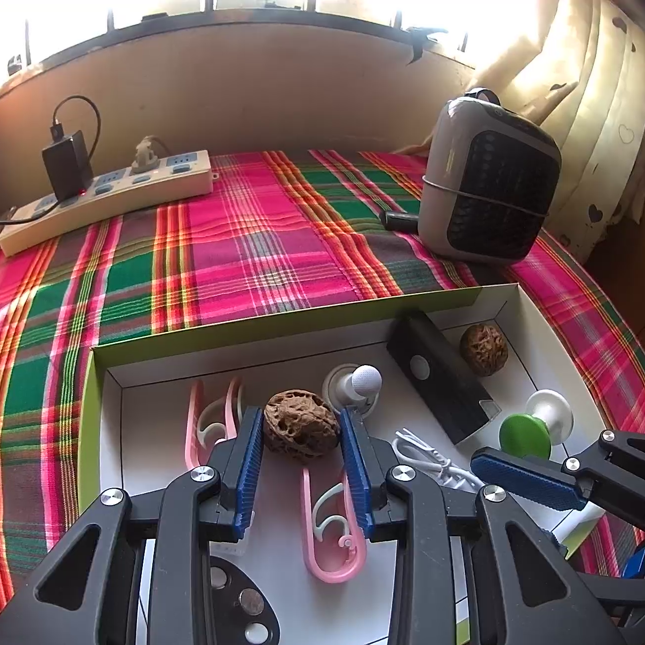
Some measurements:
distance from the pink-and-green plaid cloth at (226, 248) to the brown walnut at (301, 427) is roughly 0.151 m
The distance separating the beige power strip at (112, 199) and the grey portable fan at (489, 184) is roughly 0.316 m.
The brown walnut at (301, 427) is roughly 0.027 m across.
